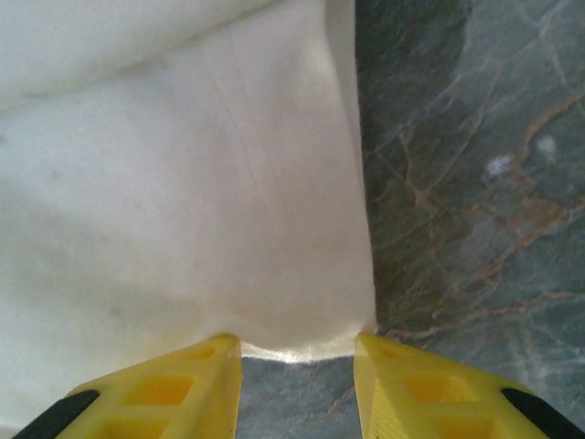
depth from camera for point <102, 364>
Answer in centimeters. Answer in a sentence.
Seen from the camera, point <102, 364> lies at a depth of 12.0 cm.
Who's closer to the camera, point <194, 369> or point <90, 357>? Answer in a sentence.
Looking at point <194, 369> and point <90, 357>, the camera sits closer to point <194, 369>.
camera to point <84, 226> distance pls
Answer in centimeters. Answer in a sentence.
Point <84, 226> is at a depth of 9.4 cm.
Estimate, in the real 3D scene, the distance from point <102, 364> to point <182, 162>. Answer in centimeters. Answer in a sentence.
The vector from point <102, 364> to point <182, 162> has a length of 8.4 cm.
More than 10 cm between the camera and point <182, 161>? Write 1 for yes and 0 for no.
0
